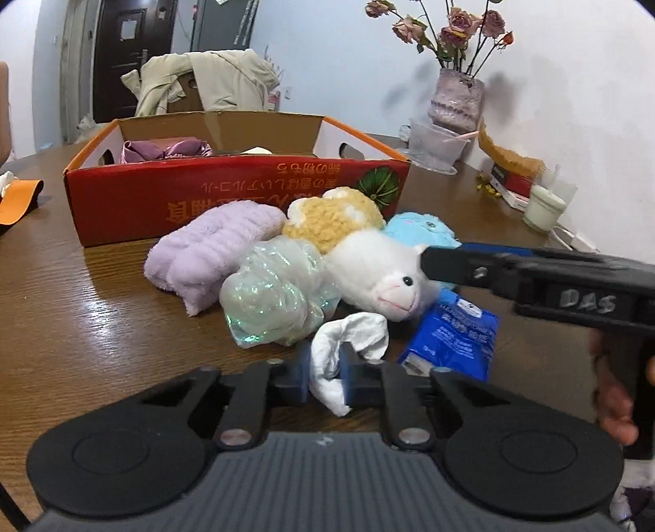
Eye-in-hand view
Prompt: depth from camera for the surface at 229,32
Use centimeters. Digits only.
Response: 208.3

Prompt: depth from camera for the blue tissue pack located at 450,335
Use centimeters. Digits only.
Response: 17.2

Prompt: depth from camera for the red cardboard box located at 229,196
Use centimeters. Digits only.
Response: 24.1

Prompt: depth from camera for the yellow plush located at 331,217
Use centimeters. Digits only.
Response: 19.8

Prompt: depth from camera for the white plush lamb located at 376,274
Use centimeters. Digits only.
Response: 18.3

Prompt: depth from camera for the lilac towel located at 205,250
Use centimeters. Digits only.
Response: 17.7

